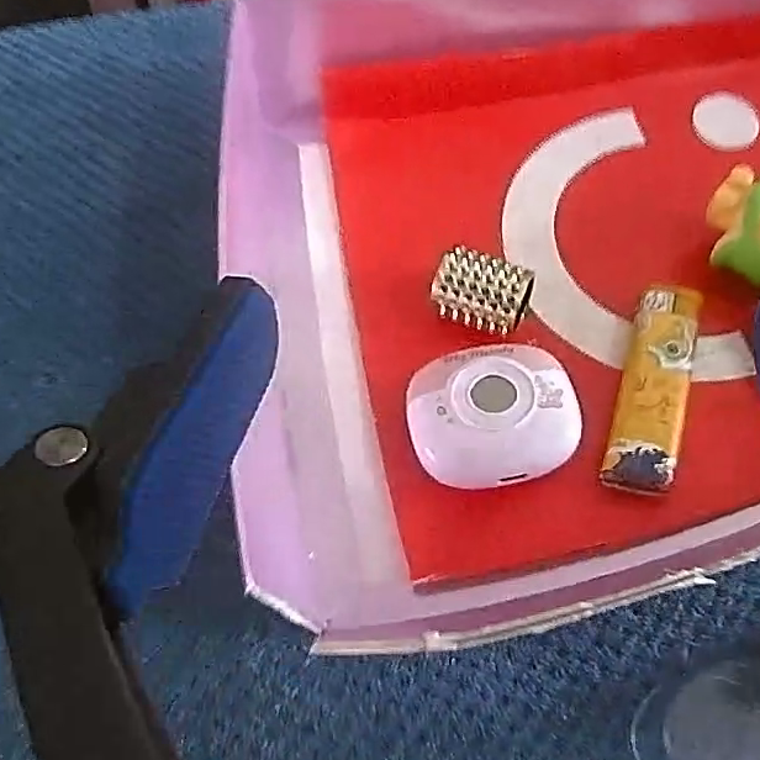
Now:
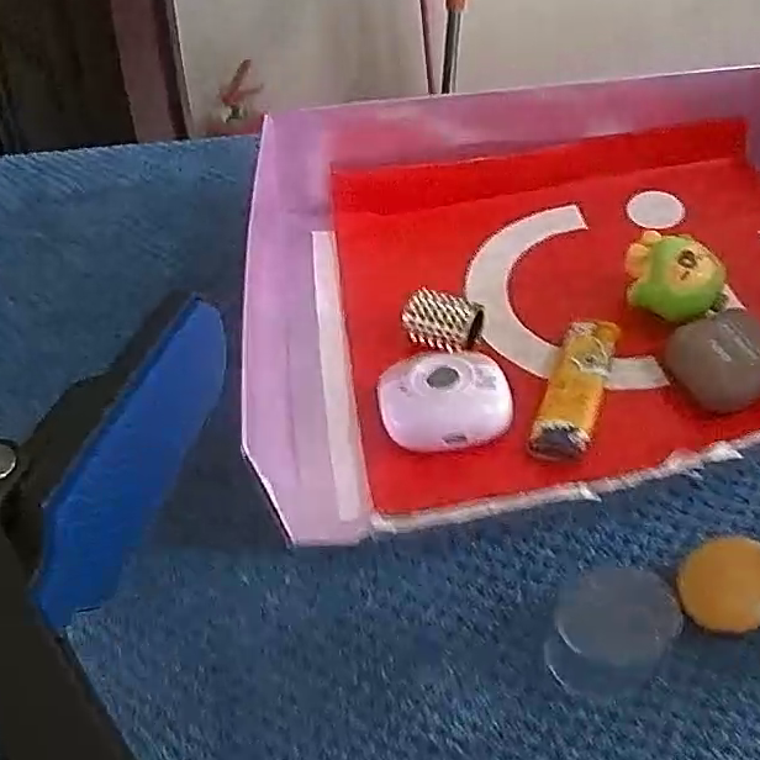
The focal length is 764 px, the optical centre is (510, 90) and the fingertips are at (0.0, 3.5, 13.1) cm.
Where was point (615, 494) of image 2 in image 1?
[712, 549]
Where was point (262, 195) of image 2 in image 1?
[237, 98]
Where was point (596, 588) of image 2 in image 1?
[694, 673]
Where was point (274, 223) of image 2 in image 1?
[253, 137]
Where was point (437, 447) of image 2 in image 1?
[488, 485]
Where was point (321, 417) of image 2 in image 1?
[327, 426]
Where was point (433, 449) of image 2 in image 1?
[483, 487]
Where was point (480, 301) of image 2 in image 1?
[527, 260]
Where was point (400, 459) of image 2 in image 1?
[439, 499]
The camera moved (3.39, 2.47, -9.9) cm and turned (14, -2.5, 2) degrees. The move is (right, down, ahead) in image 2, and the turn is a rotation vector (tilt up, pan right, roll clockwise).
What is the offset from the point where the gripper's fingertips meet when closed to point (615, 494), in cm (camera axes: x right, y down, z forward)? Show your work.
Same point in image 1: (712, 549)
Lens distortion: too large to triangulate
Estimated depth ≈ 23.5 cm
Right of the camera ≈ 3.6 cm
Down from the camera ≈ 13.9 cm
Offset = (right, down, depth) - fingertips = (3.6, 13.9, 23.5) - (0.0, 3.5, 13.1) = (3.6, 10.4, 10.4) cm
Would the fingertips close on that exact spot? no
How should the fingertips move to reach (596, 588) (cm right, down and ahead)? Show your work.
Same point in image 1: (694, 673)
Lens distortion: too large to triangulate
Estimated depth ≈ 19.7 cm
Right of the camera ≈ 2.7 cm
Down from the camera ≈ 15.3 cm
Offset = (right, down, depth) - fingertips = (2.7, 15.3, 19.7) - (0.0, 3.5, 13.1) = (2.7, 11.8, 6.6) cm
Would the fingertips close on that exact spot? no
